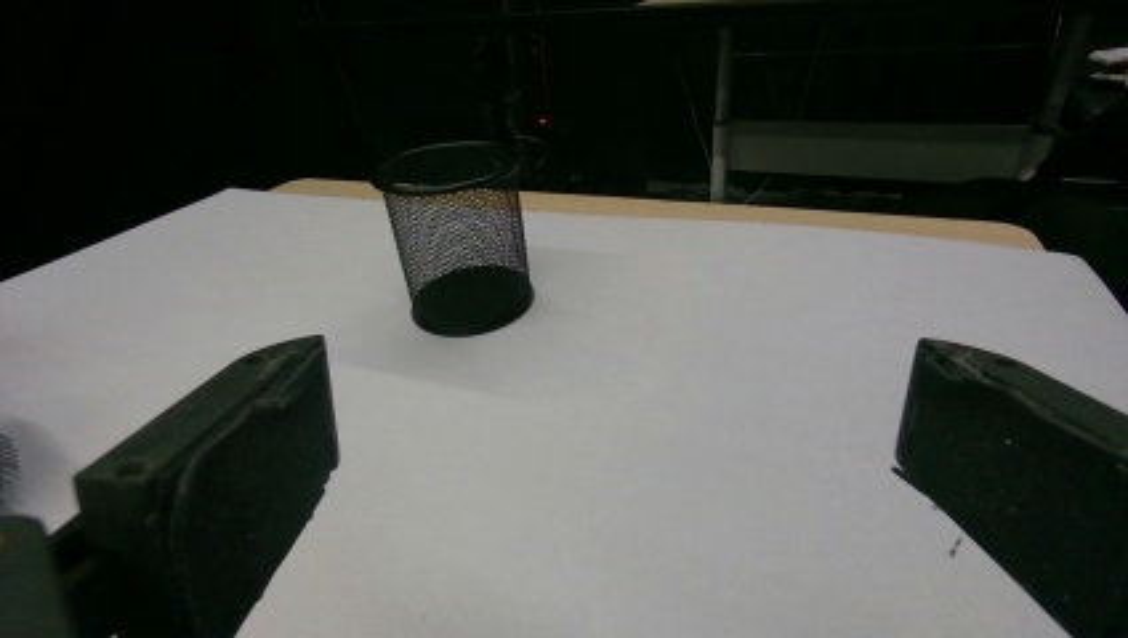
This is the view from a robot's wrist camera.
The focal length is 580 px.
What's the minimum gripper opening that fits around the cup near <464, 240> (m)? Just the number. 0.074
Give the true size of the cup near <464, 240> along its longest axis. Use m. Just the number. 0.125
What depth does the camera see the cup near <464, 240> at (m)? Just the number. 0.330
